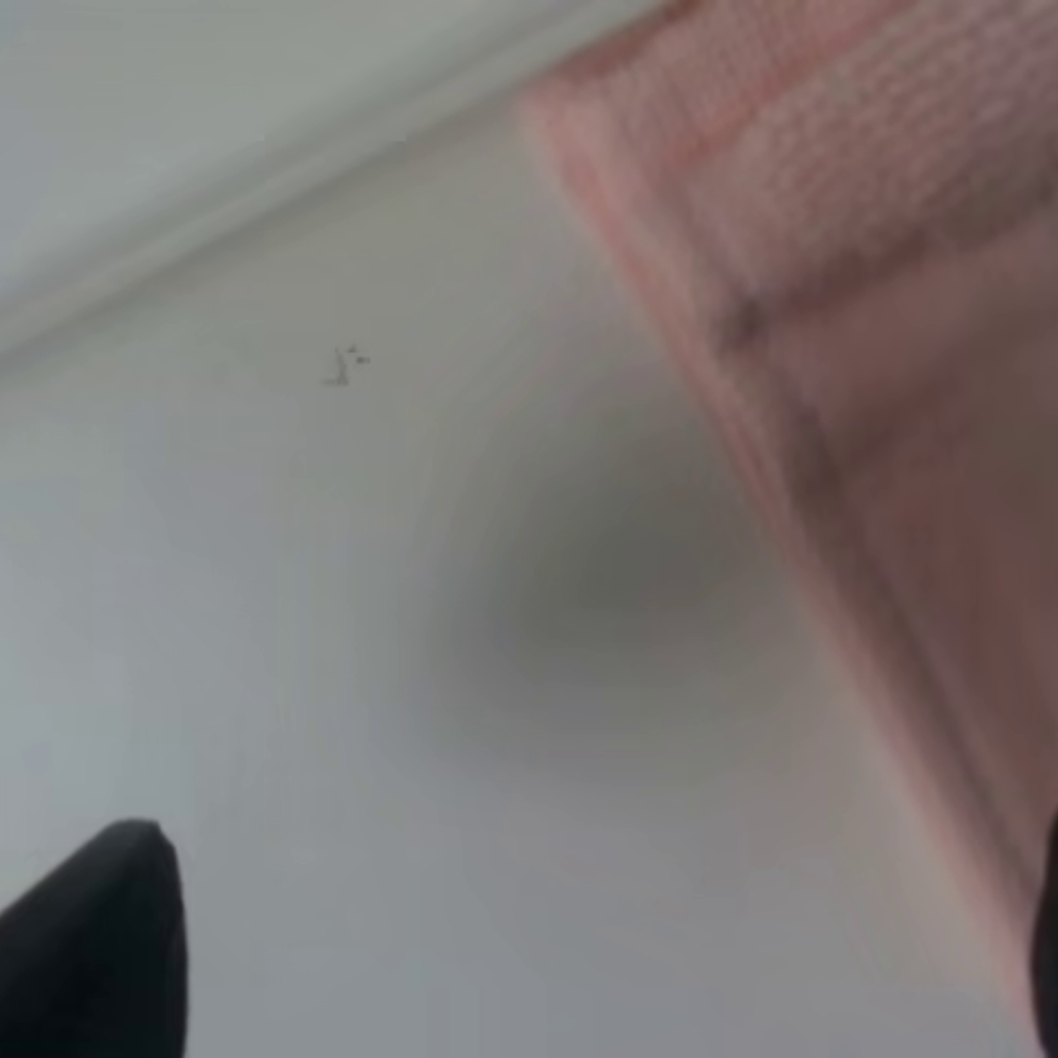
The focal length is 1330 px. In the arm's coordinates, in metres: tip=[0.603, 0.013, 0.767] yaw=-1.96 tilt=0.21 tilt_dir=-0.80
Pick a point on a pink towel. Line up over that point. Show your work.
Pink towel: pixel (931, 241)
Going straight down, the gripper lands at: (561, 725)
Offset right in the image ≈ 0.039 m
Offset up in the image ≈ 0.056 m
Image right, in the arm's axes = (cos(yaw), sin(yaw)) = (cos(-1.96), sin(-1.96)) = (-0.379, -0.925)
Image up, in the arm's axes = (-sin(yaw), cos(yaw)) = (0.925, -0.379)
Move = offset right * image right + offset up * image up = 0.039 * (-0.379, -0.925) + 0.056 * (0.925, -0.379) = (0.037, -0.057) m
Goal = tip + move = (0.603, 0.013) + (0.037, -0.057) = (0.640, -0.044) m
Distance to move = sqrt(0.037^2 + (-0.057)^2) = 0.068 m
Lined up before moving (within 0.02 m)? 0.068 >= 0.02, so no
